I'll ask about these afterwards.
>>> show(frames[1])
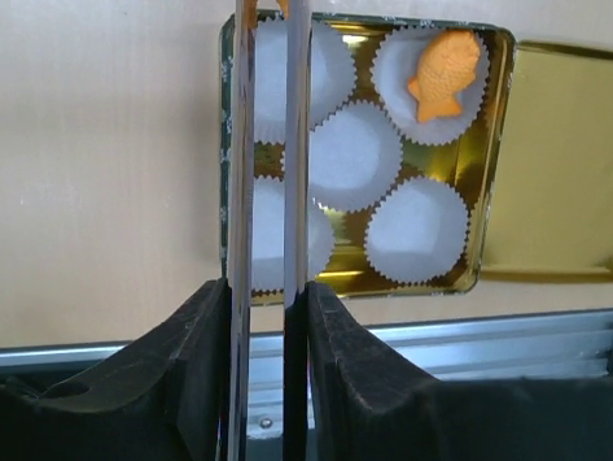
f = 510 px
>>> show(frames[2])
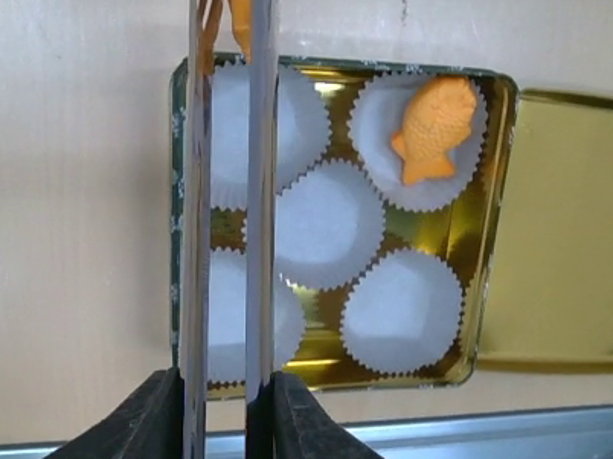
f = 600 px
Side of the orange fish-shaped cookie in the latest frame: right.
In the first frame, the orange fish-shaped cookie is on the right.
